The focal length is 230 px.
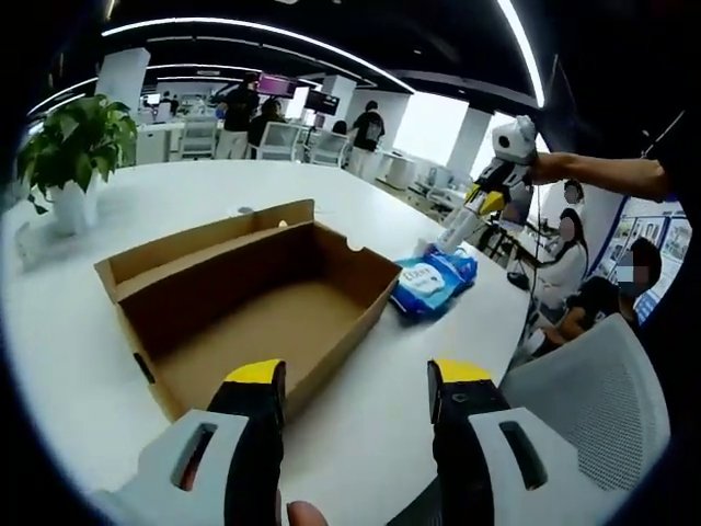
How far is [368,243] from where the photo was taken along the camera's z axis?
540 millimetres

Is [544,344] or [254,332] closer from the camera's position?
[254,332]

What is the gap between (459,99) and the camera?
12.815ft

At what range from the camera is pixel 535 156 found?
285mm

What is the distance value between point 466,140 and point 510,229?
14.529 feet

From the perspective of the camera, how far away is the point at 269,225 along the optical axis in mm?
418

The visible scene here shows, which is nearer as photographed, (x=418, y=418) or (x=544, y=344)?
(x=418, y=418)

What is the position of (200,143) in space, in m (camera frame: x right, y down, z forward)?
(-2.008, -1.503, 2.154)

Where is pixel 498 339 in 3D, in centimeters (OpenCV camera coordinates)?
(27.2, 15.2, 37.1)

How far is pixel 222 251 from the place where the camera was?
0.229 m

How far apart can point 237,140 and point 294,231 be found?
2.777 metres

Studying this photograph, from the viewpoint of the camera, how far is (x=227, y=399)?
65 millimetres

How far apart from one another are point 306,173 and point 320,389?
901 mm

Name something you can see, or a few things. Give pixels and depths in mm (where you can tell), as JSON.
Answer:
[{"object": "white bench", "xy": [186, 192], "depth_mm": 493}, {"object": "potted plant", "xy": [75, 148]}, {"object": "shoe box", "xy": [250, 298], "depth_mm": 288}, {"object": "blue wipes pack", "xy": [434, 282], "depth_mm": 398}]

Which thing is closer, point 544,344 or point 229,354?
point 229,354

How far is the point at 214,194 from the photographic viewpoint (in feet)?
1.726

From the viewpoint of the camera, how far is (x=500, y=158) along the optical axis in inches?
13.10

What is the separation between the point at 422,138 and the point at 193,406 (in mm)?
5772
